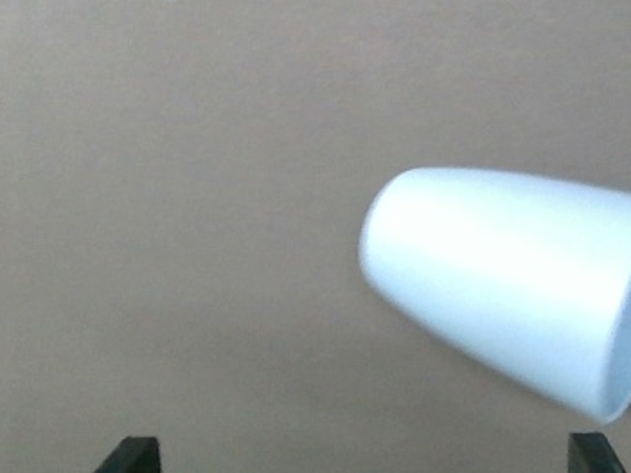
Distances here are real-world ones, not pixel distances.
* **range the spot at <617, 92> to the spot at <241, 130>:** 194 mm
* **pixel of the cup:** <525, 286>
* **the spot at <301, 112> observed depth:** 351 mm
